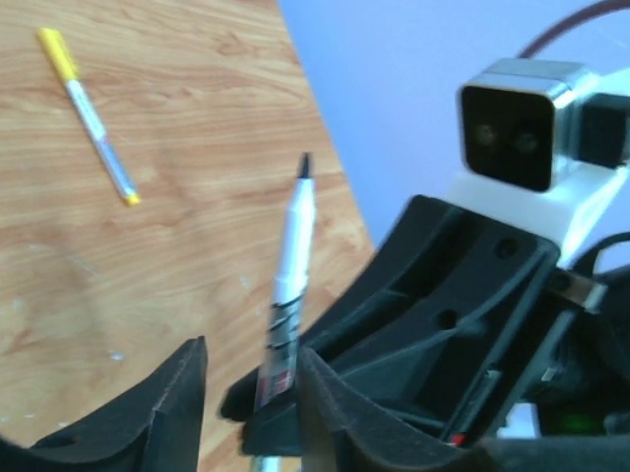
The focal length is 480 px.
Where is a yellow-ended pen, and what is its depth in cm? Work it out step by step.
Location: (91, 120)
Edges: (45, 28), (133, 204)
Size in pixels = √((133 - 45)² + (204 - 28)²) = 197 px
Actual size ≈ 14.2 cm
Depth = focal length · actual size / size in pixels = 480 · 14.2 / 197 = 34.6 cm
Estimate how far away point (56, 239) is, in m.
0.318
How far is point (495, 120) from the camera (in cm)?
17.9
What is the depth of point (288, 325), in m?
0.145
